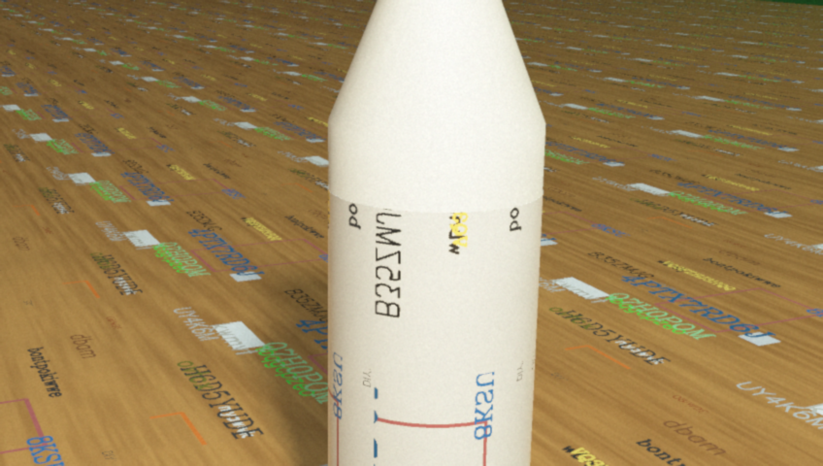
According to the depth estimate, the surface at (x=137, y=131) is 93.5 centimetres from the camera.
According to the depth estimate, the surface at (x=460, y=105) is 25.7 centimetres from the camera.
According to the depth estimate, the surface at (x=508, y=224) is 26.6 centimetres from the camera.
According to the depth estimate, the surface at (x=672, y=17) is 237.2 centimetres from the camera.
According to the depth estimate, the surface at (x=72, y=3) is 248.6 centimetres from the camera.
